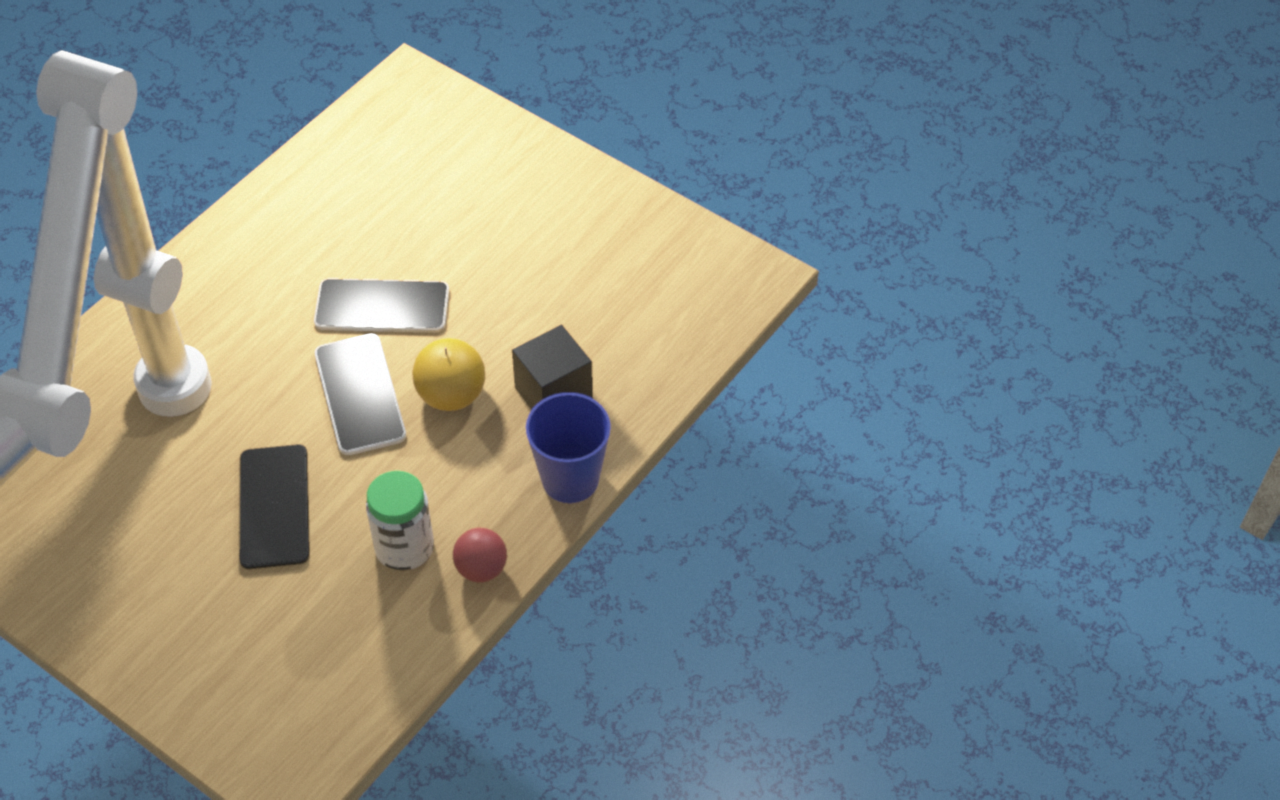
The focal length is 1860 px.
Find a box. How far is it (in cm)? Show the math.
Pixel: (551, 367)
Edge pixels: (513, 373), (590, 359)
Span in pixels = √((590 − 513)² + (373 − 359)²) = 78 px
True span ≈ 8.9 cm
Distance from the camera = focal length × true span ÷ span in pixels = 1860 × 8.9 ÷ 78 = 212.2 cm
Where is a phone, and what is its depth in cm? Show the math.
Pixel: (360, 394)
Edge pixels: (327, 402), (392, 385)
Span in pixels = √((392 − 327)² + (402 − 385)²) = 67 px
True span ≈ 7.4 cm
Distance from the camera = focal length × true span ÷ span in pixels = 1860 × 7.4 ÷ 67 = 205.4 cm
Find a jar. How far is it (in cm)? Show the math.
Pixel: (399, 520)
Edge pixels: (369, 525), (429, 515)
Span in pixels = √((429 − 369)² + (525 − 515)²) = 61 px
True span ≈ 6.0 cm
Distance from the camera = focal length × true span ÷ span in pixels = 1860 × 6.0 ÷ 61 = 183.0 cm
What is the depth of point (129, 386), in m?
2.08
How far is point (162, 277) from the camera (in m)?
1.90
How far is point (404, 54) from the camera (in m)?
2.40
